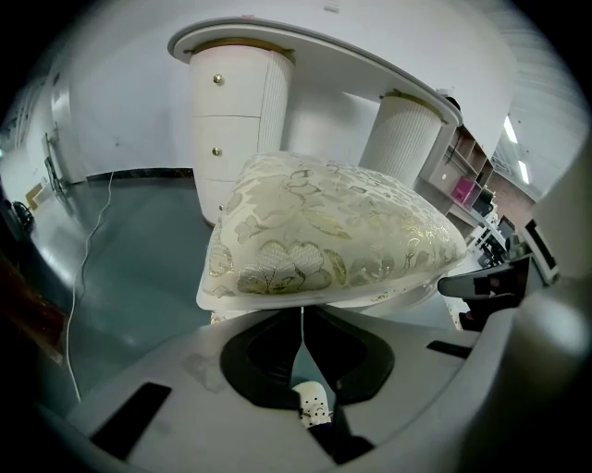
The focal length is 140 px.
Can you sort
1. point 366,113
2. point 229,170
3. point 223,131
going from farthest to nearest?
point 366,113, point 229,170, point 223,131

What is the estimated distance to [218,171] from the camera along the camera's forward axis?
0.417m

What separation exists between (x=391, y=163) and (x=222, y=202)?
0.695 meters

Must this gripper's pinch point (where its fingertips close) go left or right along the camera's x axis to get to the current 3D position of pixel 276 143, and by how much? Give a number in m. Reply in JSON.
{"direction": "left", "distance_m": 0.092}

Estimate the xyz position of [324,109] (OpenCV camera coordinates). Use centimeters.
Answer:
(15.4, -74.4, 64.4)

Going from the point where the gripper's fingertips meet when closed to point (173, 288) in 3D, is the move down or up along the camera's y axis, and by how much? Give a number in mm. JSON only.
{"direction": "down", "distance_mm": 128}

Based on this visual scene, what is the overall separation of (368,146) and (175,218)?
3.326ft

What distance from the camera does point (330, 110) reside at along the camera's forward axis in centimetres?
64.5

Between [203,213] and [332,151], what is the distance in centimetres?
84.8

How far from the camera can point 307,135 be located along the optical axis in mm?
756

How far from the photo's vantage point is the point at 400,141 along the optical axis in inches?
15.74

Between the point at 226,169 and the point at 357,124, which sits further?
the point at 357,124

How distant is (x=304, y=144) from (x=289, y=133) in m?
0.116

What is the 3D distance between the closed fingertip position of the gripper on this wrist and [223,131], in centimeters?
48.9

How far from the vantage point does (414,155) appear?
1.332 feet

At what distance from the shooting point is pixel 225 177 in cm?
43.8

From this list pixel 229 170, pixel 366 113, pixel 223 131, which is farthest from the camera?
pixel 366 113

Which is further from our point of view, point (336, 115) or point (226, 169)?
point (336, 115)

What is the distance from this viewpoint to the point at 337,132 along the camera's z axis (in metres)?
0.738

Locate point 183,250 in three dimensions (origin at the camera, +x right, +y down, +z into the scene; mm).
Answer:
(-479, 62, 489)

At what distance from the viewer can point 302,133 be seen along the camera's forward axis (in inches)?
29.48

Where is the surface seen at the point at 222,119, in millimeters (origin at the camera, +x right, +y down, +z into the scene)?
(-220, -341, 307)

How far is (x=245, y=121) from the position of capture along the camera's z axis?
0.337m

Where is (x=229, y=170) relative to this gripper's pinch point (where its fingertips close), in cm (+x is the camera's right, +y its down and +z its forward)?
(-24.1, -27.9, 31.5)

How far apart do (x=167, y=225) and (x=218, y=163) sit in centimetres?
46.6

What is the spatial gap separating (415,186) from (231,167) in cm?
128.4
